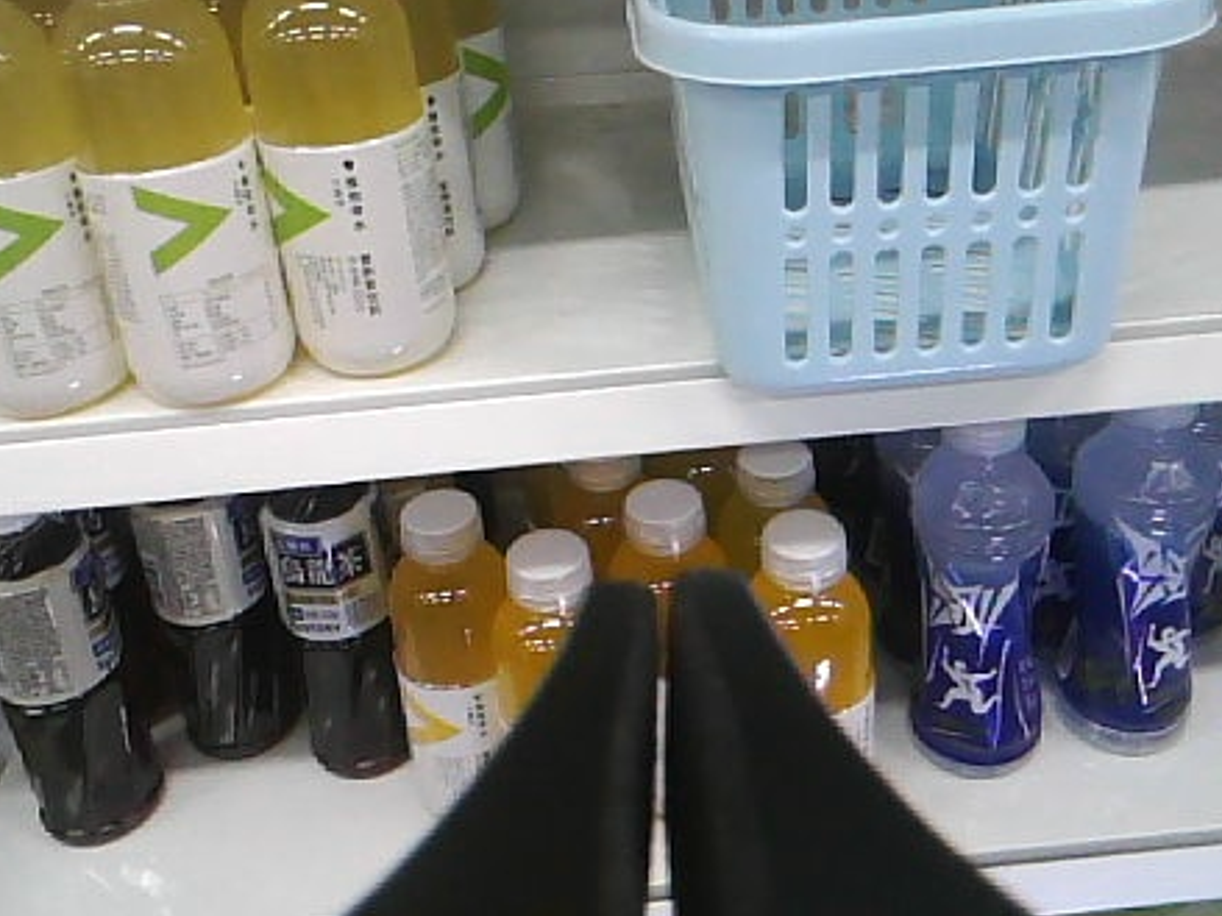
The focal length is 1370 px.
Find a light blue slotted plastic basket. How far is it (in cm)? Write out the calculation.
Position in the image: (906, 43)
Edges: (675, 113), (1155, 67)
Span in pixels = √((1155 - 675)² + (113 - 67)²) = 482 px
Actual span ≈ 16.0 cm
Distance = focal length × actual span / span in pixels = 1370 × 16.0 / 482 = 45.5 cm
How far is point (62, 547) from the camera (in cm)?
68.5
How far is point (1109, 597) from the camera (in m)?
0.72
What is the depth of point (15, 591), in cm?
66.6
